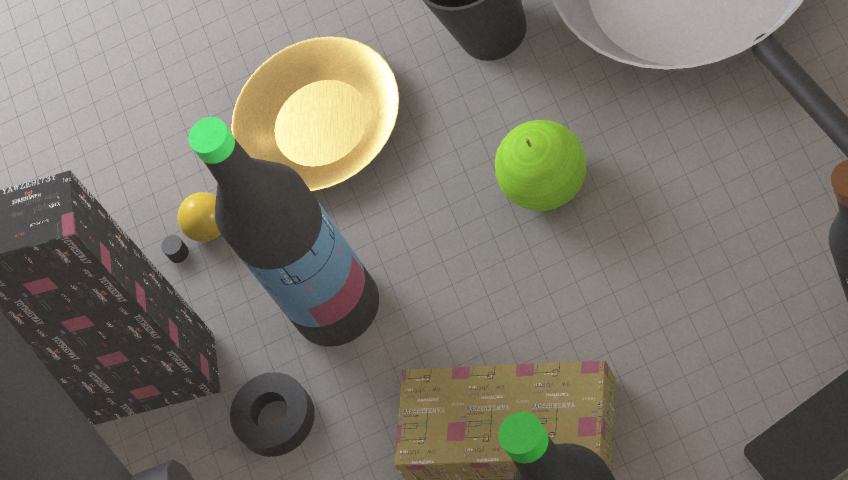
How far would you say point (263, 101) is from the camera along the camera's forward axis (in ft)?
7.146

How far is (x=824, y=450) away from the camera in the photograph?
189.0 cm

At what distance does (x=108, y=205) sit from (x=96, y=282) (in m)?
0.316

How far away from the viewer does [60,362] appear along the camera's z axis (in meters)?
1.988

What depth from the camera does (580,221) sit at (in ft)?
6.719

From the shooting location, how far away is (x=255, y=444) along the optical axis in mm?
2021

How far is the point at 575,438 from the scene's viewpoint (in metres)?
1.921

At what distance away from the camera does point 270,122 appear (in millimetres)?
2173

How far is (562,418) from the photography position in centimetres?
193.2

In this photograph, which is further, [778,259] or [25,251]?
[778,259]

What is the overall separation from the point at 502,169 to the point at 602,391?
21.1 cm

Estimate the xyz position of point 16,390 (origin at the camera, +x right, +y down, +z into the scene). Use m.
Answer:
(-0.251, 0.093, 1.531)

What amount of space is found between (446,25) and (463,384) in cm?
32.0

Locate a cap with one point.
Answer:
(175, 248)

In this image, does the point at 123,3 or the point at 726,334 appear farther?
the point at 123,3

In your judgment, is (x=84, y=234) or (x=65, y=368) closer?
(x=84, y=234)

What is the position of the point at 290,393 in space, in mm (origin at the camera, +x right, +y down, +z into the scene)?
(-109, 126, 2033)

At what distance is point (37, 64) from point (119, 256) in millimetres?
435
